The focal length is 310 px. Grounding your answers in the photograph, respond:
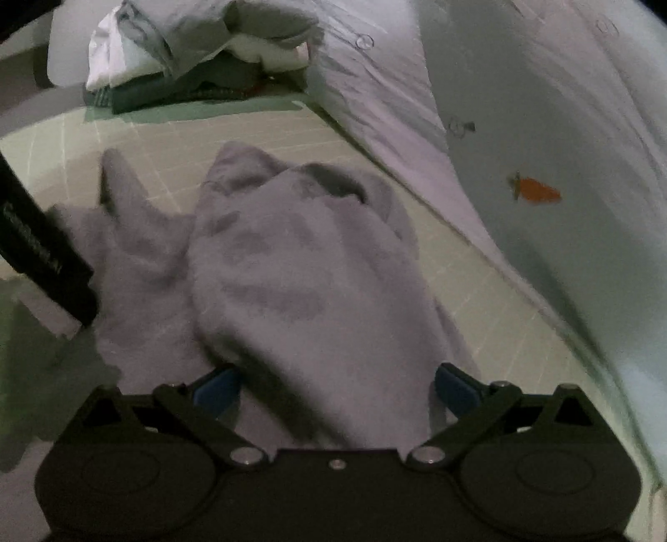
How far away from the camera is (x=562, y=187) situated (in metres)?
0.25

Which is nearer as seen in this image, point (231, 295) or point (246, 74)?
point (231, 295)

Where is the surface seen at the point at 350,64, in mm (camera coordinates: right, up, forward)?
(14, 313, 351)

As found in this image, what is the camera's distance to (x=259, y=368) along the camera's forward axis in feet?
0.40

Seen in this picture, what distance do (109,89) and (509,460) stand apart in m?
0.46

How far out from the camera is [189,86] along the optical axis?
31.6cm

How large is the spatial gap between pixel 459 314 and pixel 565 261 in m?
0.17

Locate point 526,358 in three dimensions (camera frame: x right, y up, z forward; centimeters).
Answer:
(15.8, -5.9, 22.6)

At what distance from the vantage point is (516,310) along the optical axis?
0.883ft

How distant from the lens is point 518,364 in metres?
0.22

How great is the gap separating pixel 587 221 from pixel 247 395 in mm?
335

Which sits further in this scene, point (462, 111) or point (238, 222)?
point (462, 111)

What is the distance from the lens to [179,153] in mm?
256

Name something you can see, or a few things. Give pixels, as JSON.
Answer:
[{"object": "sweatshirt", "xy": [300, 275]}]

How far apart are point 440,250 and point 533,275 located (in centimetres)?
13.3

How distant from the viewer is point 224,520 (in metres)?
0.04

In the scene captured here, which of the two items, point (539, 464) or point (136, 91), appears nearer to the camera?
point (539, 464)

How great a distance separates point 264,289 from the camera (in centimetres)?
13.8
